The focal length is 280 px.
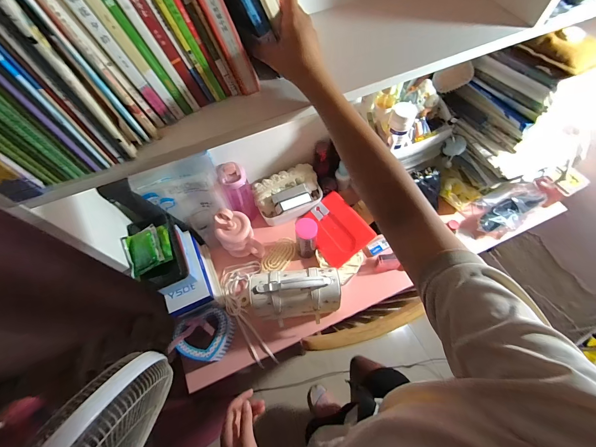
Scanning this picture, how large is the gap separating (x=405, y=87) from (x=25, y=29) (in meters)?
0.759

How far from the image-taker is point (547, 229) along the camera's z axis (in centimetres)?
99.6

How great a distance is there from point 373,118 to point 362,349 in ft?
3.421

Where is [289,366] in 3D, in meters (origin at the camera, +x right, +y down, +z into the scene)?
(-0.043, 0.689, 1.340)

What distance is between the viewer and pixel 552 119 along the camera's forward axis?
2.688 feet

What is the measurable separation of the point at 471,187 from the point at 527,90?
0.285 meters

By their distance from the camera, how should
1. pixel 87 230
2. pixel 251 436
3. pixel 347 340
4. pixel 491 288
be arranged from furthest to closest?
pixel 347 340, pixel 87 230, pixel 251 436, pixel 491 288

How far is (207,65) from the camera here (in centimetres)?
36.7

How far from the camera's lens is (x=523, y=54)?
1.964 ft

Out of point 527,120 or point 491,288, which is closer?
point 491,288

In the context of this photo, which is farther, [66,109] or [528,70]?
[528,70]

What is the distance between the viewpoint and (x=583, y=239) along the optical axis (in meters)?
0.929

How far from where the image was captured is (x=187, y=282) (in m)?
0.647

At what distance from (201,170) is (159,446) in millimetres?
1382

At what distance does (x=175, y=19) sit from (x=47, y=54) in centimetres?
13.4

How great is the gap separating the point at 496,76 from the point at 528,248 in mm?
755

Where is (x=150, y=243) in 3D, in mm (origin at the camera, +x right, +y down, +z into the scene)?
(-296, 40, 561)

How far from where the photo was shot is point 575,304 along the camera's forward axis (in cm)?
103.9

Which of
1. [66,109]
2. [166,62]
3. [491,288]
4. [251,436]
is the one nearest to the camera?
[491,288]

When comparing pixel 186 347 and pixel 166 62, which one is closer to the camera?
pixel 166 62

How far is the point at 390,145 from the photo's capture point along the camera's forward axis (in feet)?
2.236

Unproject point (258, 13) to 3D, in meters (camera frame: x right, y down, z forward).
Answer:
(-0.049, -0.257, 0.342)

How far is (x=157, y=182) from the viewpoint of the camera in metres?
0.646
